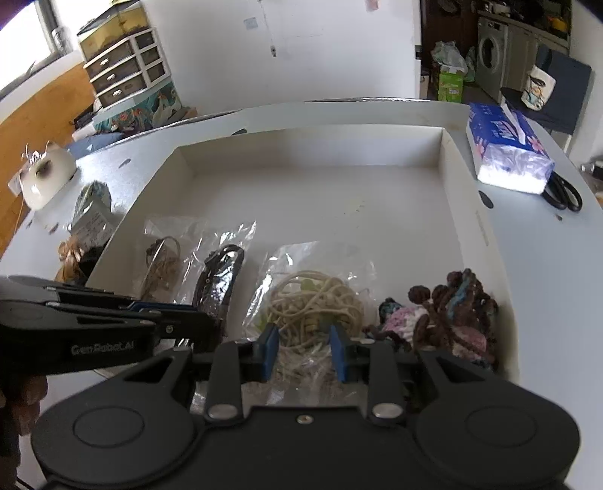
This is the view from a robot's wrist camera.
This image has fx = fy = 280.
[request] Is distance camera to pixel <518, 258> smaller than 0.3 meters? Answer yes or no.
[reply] Yes
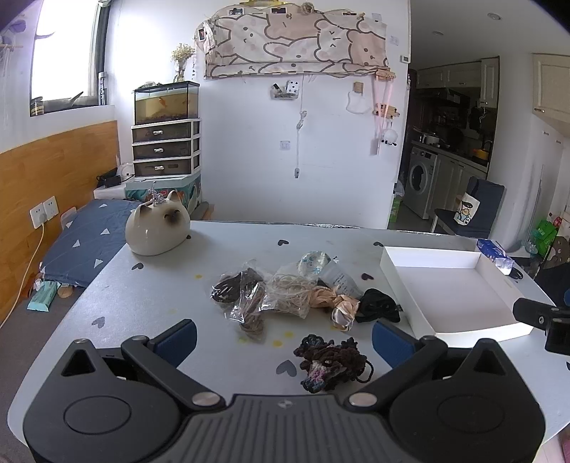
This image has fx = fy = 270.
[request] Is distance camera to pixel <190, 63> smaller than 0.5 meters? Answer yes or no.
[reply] No
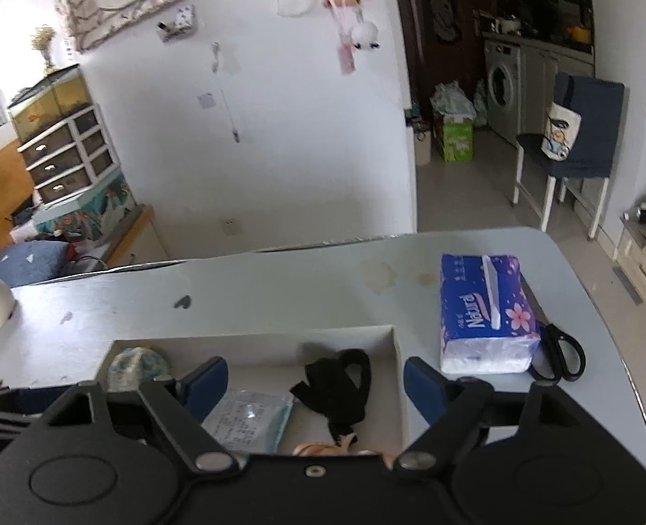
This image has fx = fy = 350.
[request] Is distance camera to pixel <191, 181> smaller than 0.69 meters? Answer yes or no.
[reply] No
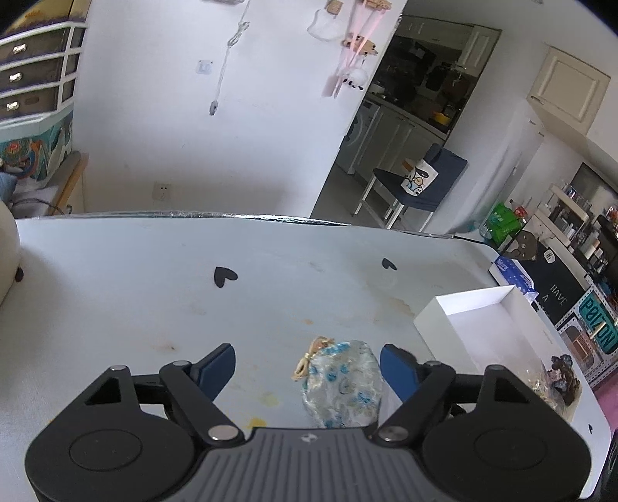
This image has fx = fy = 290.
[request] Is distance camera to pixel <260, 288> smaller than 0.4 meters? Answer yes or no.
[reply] Yes
